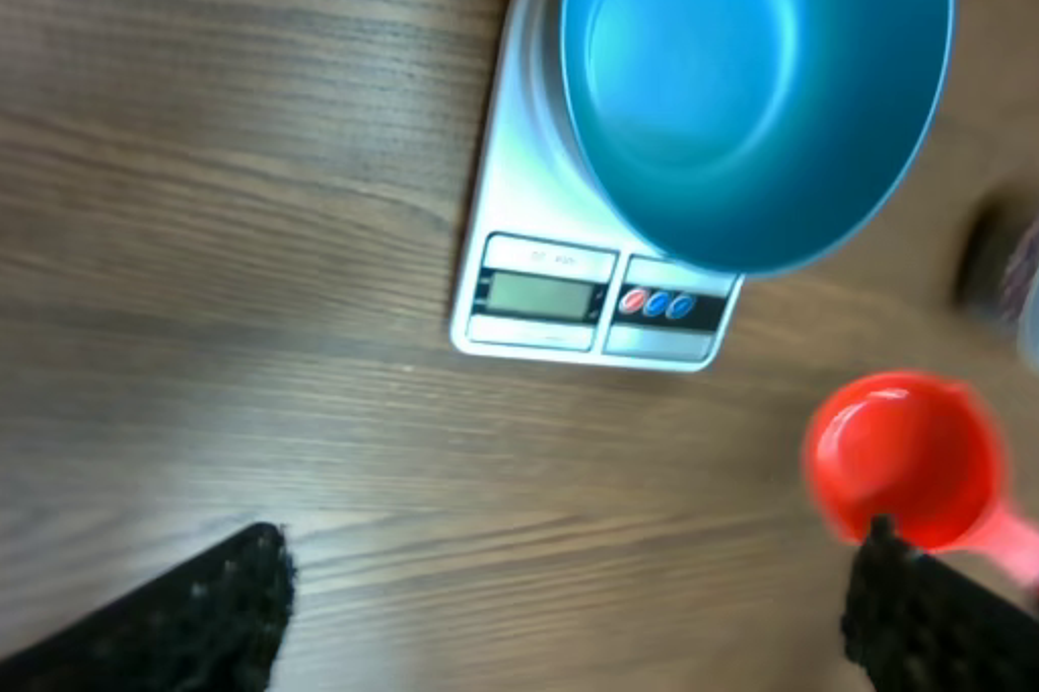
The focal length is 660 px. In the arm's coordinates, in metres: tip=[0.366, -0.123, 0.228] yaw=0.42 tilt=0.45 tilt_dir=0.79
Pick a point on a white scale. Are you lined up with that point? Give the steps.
White scale: pixel (599, 295)
Spot straight below the gripper: (369, 261)
Error right in the image ≈ 0.107 m
Error up in the image ≈ -0.020 m
Image right, in the arm's axes = (cos(yaw), sin(yaw)) = (cos(0.42), sin(0.42)) = (0.913, 0.408)
Image up, in the arm's axes = (-sin(yaw), cos(yaw)) = (-0.408, 0.913)
Move = error right * image right + error up * image up = 0.107 * (0.913, 0.408) + (-0.020) * (-0.408, 0.913) = (0.106, 0.025) m
New position = tip + move = (0.366, -0.123) + (0.106, 0.025) = (0.472, -0.098) m
Distance to move = sqrt(0.106^2 + 0.025^2) = 0.109 m
Lined up (within 0.02 m)? 0.109 >= 0.02, so no
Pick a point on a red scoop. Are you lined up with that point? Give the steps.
Red scoop: pixel (904, 459)
Spot straight below the gripper: (369, 261)
Error right in the image ≈ 0.162 m
Error up in the image ≈ -0.054 m
Image right, in the arm's axes = (cos(yaw), sin(yaw)) = (cos(0.42), sin(0.42)) = (0.913, 0.408)
Image up, in the arm's axes = (-sin(yaw), cos(yaw)) = (-0.408, 0.913)
Move = error right * image right + error up * image up = 0.162 * (0.913, 0.408) + (-0.054) * (-0.408, 0.913) = (0.170, 0.017) m
New position = tip + move = (0.366, -0.123) + (0.170, 0.017) = (0.536, -0.106) m
Distance to move = sqrt(0.170^2 + 0.017^2) = 0.171 m
Lined up (within 0.02 m)? 0.171 >= 0.02, so no
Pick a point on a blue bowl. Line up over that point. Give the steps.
Blue bowl: pixel (753, 102)
Spot straight below the gripper: (369, 261)
Error right in the image ≈ 0.173 m
Error up in the image ≈ 0.072 m
Image right, in the arm's axes = (cos(yaw), sin(yaw)) = (cos(0.42), sin(0.42)) = (0.913, 0.408)
Image up, in the arm's axes = (-sin(yaw), cos(yaw)) = (-0.408, 0.913)
Move = error right * image right + error up * image up = 0.173 * (0.913, 0.408) + 0.072 * (-0.408, 0.913) = (0.129, 0.136) m
New position = tip + move = (0.366, -0.123) + (0.129, 0.136) = (0.495, 0.013) m
Distance to move = sqrt(0.129^2 + 0.136^2) = 0.187 m
Lined up before moving (within 0.02 m)? 0.187 >= 0.02, so no
